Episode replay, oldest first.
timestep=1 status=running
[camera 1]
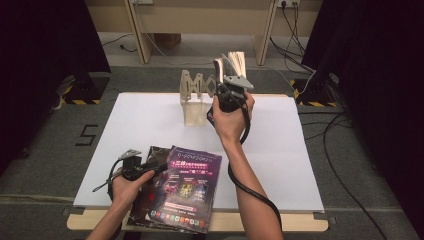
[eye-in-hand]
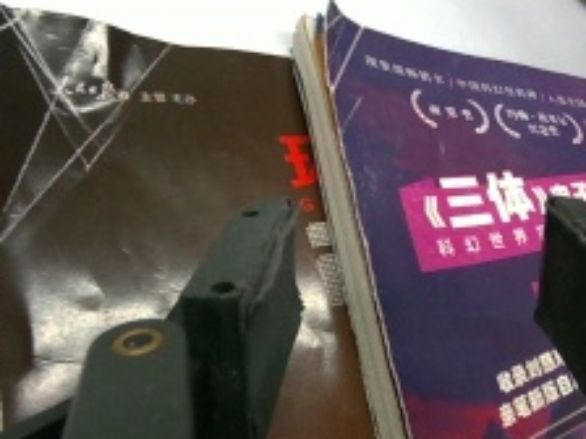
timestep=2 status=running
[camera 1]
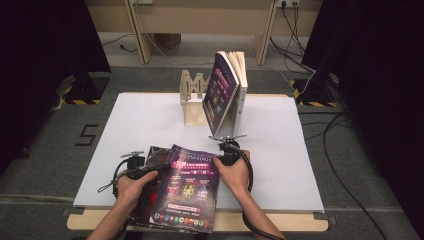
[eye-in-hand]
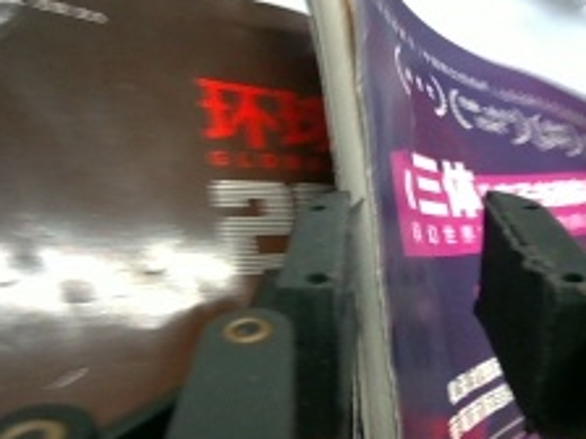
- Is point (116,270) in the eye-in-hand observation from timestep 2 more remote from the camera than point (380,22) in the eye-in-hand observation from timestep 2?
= No.
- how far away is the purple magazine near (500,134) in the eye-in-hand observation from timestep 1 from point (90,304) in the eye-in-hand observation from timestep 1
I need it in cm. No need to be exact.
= 14
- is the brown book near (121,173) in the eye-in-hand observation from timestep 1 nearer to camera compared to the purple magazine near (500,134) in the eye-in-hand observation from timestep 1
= Yes.
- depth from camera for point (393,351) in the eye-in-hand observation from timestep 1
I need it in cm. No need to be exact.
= 13
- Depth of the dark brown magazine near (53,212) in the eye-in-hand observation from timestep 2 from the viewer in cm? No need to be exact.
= 11
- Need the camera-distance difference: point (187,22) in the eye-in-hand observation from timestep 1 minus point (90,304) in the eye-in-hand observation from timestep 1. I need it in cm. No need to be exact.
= 6
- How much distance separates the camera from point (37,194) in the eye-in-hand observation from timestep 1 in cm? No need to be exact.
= 12
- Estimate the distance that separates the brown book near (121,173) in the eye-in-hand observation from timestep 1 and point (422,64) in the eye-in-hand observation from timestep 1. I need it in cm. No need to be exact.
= 11
